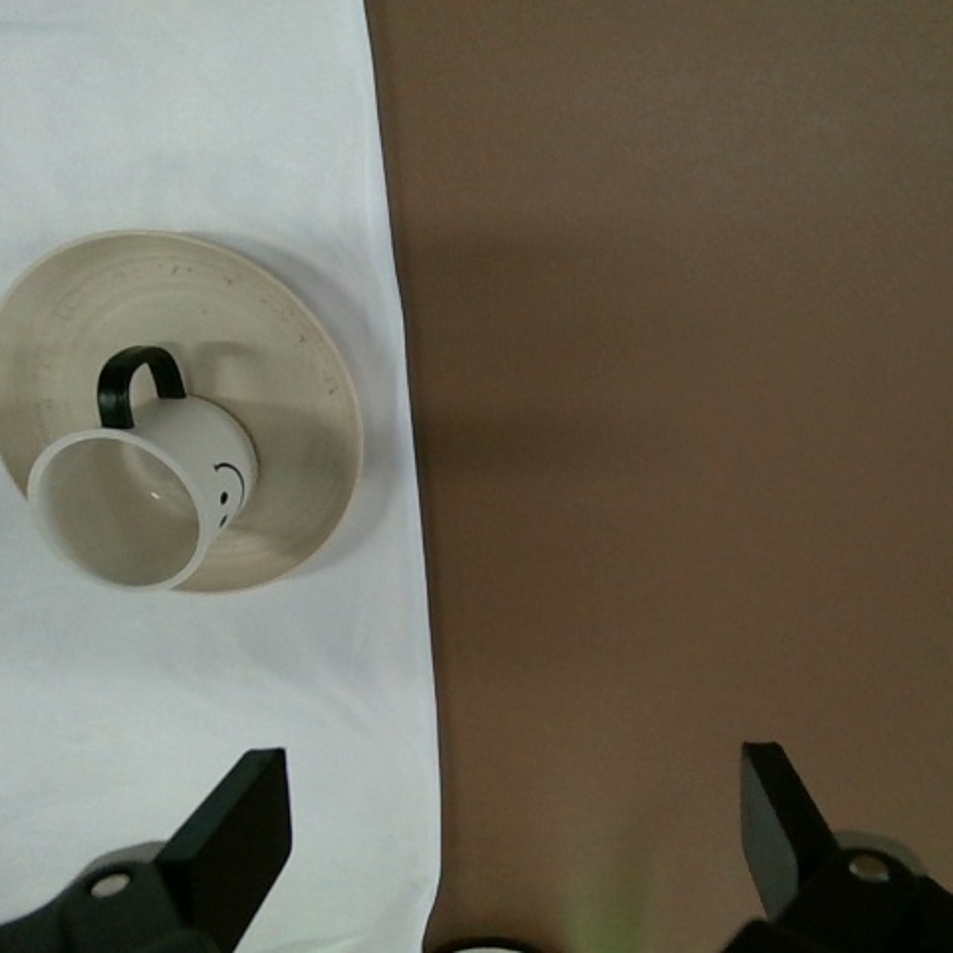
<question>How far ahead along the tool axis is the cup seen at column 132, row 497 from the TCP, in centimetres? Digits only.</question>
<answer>33.0</answer>
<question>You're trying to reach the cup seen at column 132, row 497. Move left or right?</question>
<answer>left</answer>
